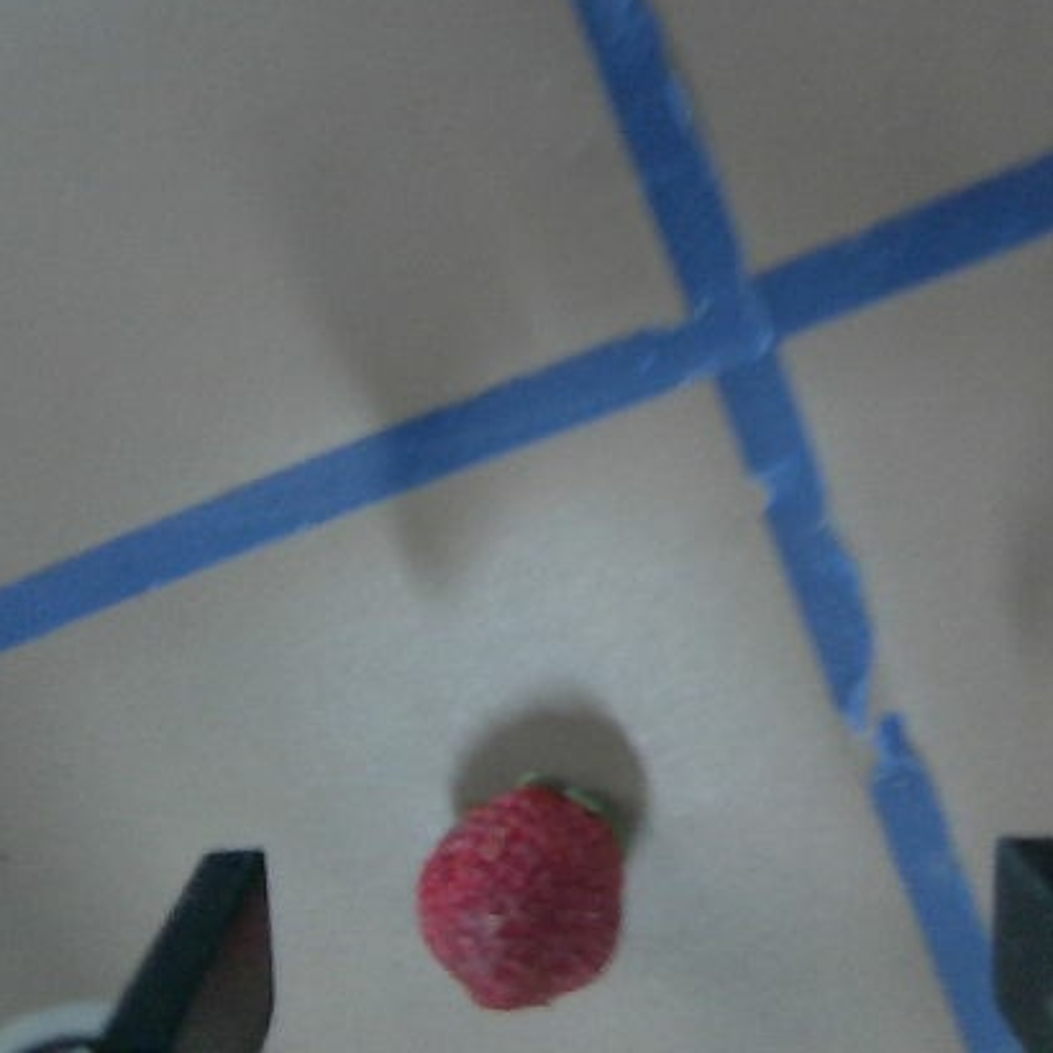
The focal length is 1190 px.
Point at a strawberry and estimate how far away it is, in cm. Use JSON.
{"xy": [521, 885], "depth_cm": 17.0}
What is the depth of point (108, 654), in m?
0.192
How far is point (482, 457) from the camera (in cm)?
17.3
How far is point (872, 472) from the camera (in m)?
0.166
